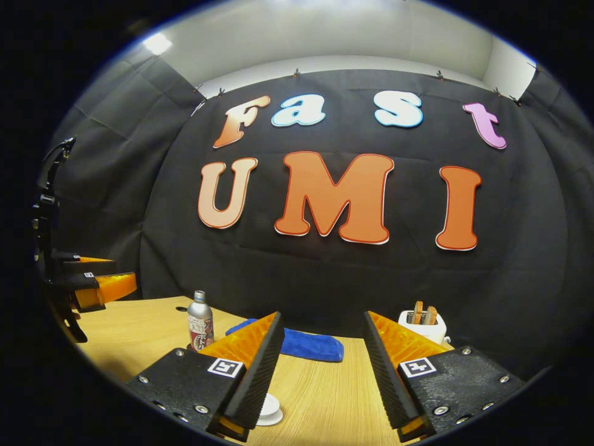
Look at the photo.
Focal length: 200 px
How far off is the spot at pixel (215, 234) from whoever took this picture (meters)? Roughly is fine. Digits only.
0.68
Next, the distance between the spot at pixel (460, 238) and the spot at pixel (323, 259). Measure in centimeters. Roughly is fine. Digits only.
40
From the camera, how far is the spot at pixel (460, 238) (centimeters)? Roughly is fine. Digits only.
39
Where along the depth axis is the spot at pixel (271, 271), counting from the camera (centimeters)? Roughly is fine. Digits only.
59
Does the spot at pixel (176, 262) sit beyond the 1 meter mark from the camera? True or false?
False
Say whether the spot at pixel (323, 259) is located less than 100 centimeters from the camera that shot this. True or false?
True
